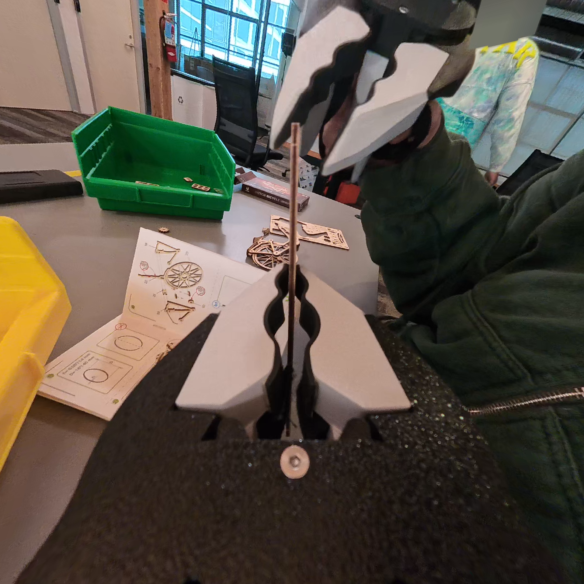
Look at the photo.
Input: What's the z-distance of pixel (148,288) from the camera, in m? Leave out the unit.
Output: 0.235
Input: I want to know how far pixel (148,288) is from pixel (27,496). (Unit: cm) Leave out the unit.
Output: 15.3
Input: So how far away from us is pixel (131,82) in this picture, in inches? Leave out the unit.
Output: 154.0
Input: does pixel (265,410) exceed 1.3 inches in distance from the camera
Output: yes
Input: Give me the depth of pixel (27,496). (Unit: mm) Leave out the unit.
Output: 136
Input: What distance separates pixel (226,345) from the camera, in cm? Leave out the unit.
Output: 8.1
